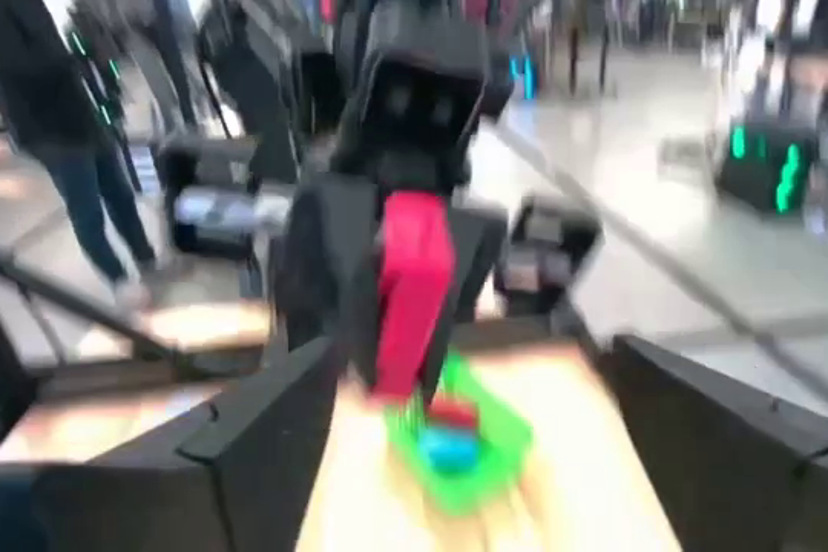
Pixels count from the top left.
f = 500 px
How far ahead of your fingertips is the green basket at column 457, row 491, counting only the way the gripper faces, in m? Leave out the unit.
0.272

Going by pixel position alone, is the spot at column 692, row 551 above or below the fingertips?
below

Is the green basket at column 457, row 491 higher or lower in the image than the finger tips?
lower

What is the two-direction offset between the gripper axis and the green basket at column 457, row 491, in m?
0.011 right; 0.301 down

